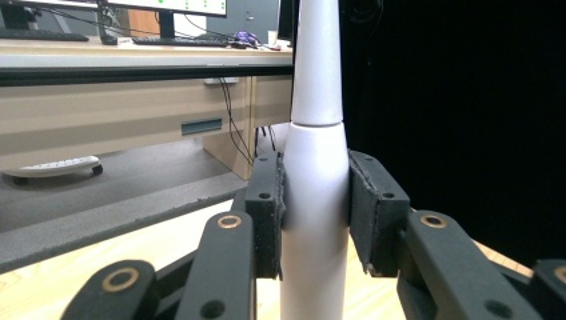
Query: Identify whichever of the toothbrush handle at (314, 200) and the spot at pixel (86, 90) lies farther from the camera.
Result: The spot at pixel (86, 90).
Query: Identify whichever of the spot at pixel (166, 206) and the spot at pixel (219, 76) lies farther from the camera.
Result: The spot at pixel (166, 206).
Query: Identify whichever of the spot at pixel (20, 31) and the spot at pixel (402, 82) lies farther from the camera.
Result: The spot at pixel (20, 31).
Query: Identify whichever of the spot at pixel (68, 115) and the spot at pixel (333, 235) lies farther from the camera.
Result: The spot at pixel (68, 115).
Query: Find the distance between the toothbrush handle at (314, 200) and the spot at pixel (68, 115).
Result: About 50.6 inches.
